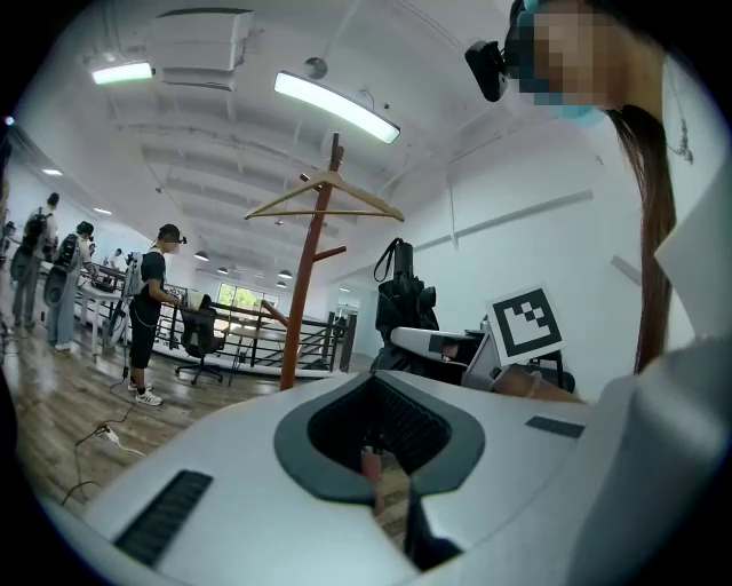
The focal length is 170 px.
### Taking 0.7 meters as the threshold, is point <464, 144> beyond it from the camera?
yep

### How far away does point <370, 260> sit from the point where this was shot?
~2.94 meters

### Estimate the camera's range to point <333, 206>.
~3.51 meters

